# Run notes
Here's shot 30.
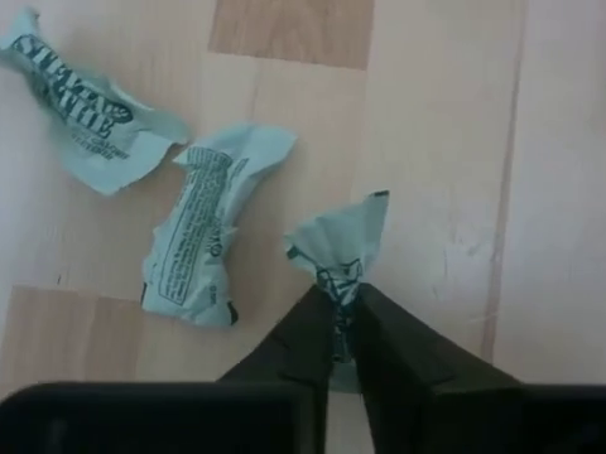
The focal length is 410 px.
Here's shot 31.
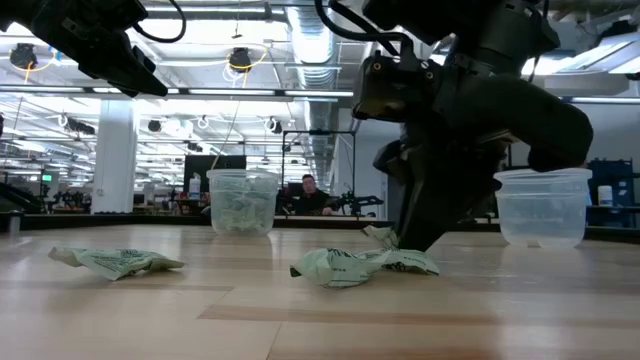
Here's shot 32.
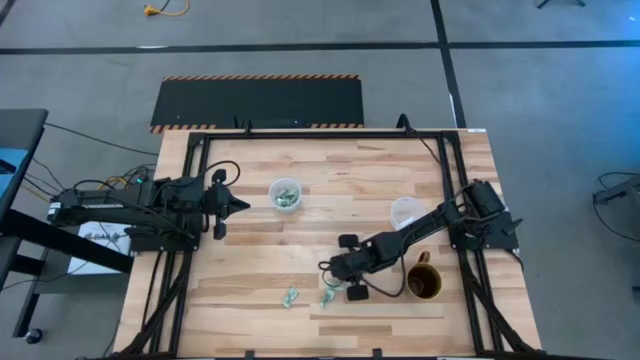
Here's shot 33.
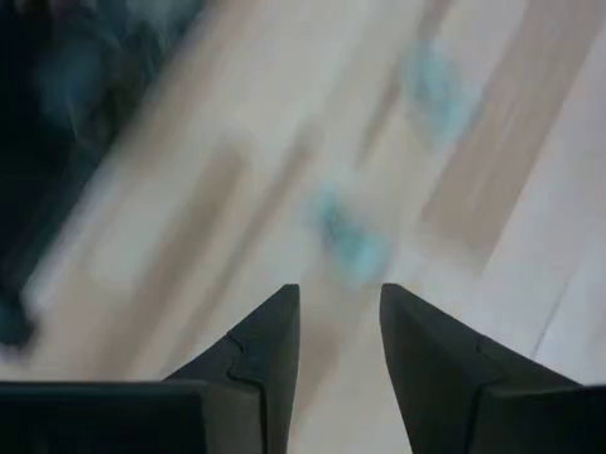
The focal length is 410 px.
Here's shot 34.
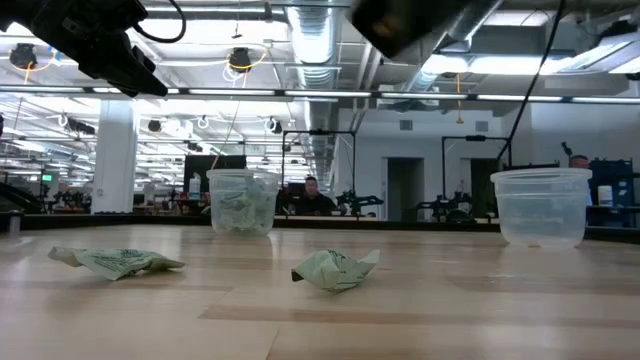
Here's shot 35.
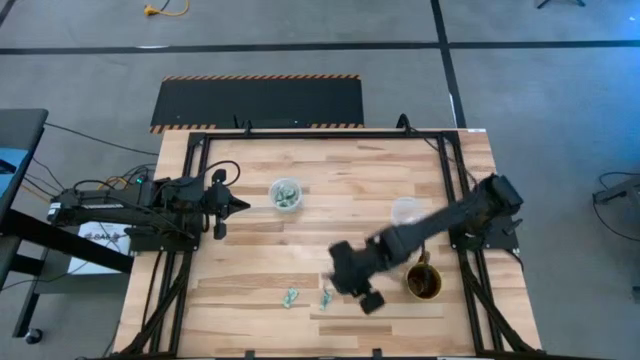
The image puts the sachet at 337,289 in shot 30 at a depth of 10.1 cm.
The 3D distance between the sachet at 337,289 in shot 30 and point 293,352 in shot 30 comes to 3.6 cm.
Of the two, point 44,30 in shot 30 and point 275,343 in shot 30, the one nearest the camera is point 275,343 in shot 30.
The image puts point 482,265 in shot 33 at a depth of 24.2 cm.
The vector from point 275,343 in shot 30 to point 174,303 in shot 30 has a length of 5.1 cm.
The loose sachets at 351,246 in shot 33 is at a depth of 24.8 cm.
